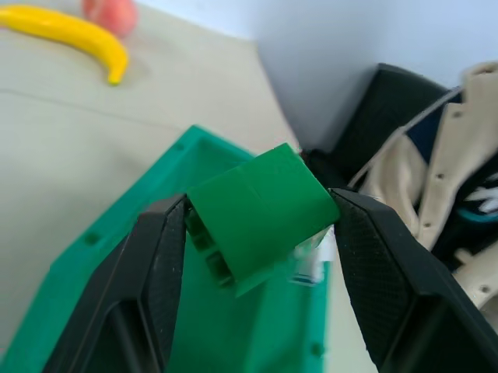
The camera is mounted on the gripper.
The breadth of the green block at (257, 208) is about 40 millimeters.
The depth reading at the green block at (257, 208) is 99 millimeters.
